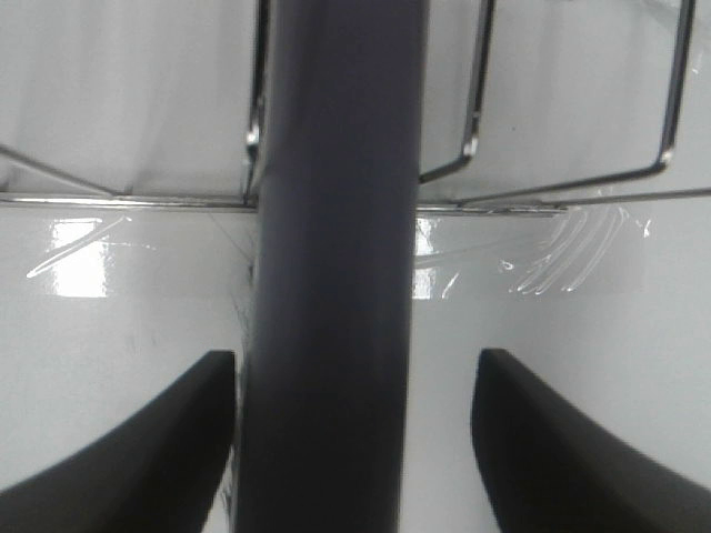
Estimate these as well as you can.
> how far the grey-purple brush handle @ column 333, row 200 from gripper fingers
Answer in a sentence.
The grey-purple brush handle @ column 333, row 200 lies roughly 46 millimetres from the fingertips.
